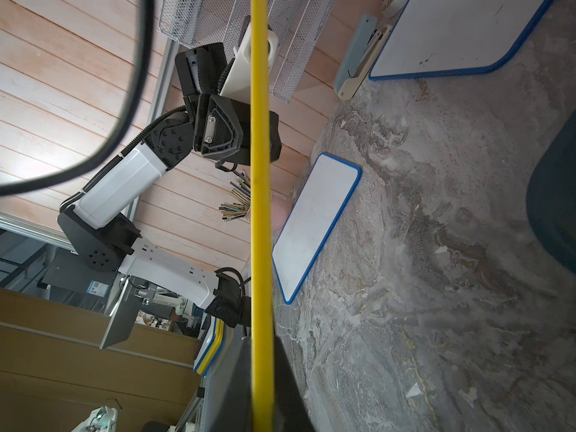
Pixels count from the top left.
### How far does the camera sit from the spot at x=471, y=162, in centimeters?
27

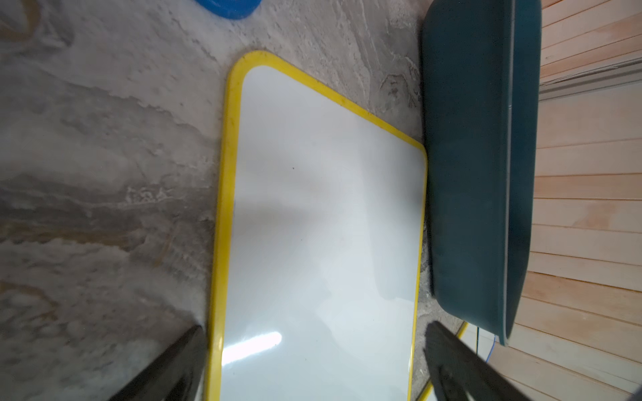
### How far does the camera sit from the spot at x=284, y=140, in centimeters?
12

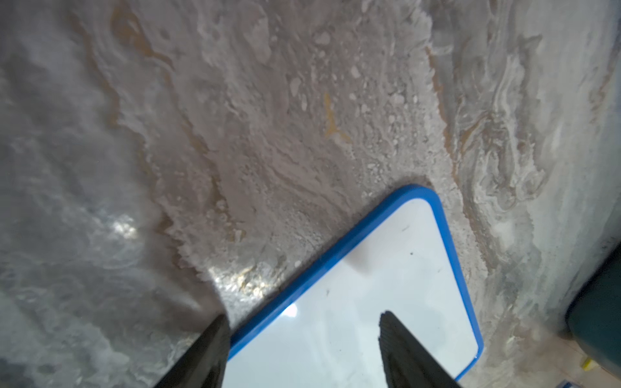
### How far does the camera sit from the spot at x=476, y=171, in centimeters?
12

